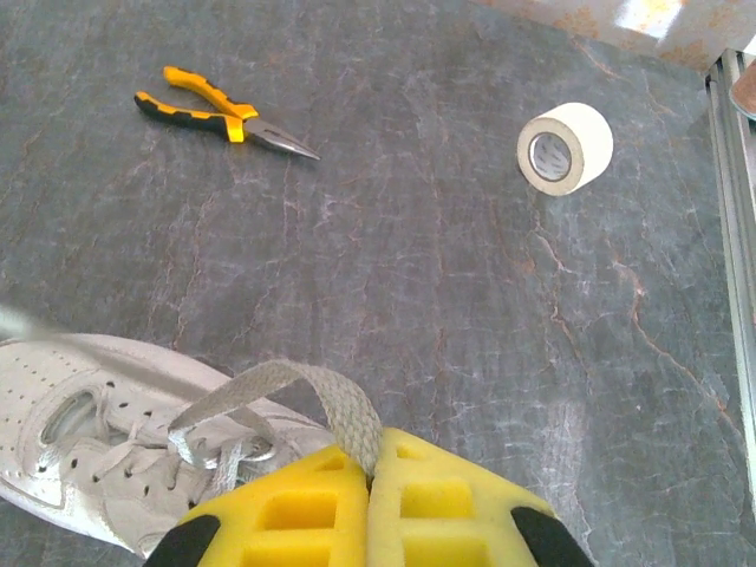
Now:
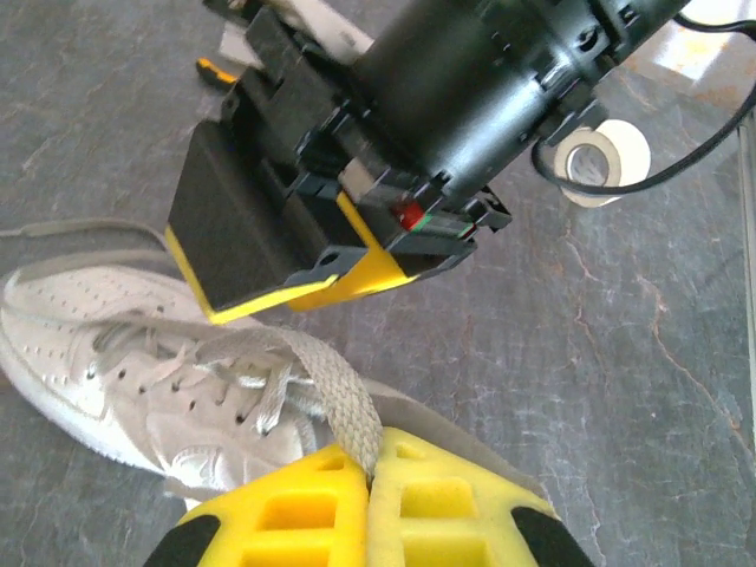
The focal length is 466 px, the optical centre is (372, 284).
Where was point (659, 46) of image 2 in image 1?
[619, 8]
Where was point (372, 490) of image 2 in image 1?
on the gripper
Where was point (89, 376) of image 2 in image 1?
[41, 469]
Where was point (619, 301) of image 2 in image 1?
[595, 291]
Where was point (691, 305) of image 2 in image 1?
[670, 284]
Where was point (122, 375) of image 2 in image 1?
[74, 464]
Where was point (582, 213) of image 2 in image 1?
[551, 202]
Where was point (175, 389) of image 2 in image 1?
[127, 475]
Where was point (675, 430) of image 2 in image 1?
[661, 420]
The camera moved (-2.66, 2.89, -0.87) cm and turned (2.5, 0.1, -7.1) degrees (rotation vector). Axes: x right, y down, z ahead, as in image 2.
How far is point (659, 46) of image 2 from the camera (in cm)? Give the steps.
In image 1: (619, 8)
Lens distortion: small
Corrected for the turn = (619, 8) rotated by (-2.5, -0.1, 7.1) degrees = (643, 66)
Disparity in y = 66 − 46 = 20 px
Pixels from centre = 66 − 284 = -218 px
Depth = (focal length × move down − pixels from centre × move ahead) ÷ disparity = (466 × 2.89 − (-218) × (-0.87)) ÷ 20 = (1346.74 − 189.66) ÷ 20 = 1157.08 ÷ 20 = 57.9 cm
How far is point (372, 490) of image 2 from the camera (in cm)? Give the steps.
In image 1: it moves with the camera, so can't triangulate
Depth ≈ 6.8 cm
